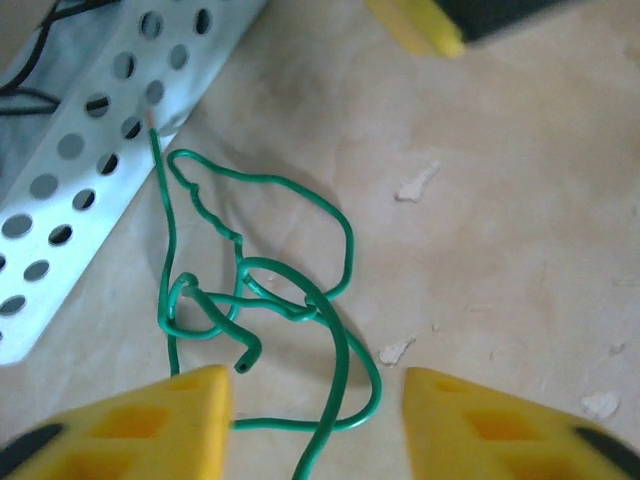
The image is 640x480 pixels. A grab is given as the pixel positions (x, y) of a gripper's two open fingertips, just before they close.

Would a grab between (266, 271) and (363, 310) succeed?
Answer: No

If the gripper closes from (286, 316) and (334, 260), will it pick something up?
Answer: Yes

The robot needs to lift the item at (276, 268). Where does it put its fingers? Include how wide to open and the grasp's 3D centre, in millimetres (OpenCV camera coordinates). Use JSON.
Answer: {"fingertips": [[306, 395], [329, 219]], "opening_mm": 53, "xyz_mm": [2, 19, 119]}

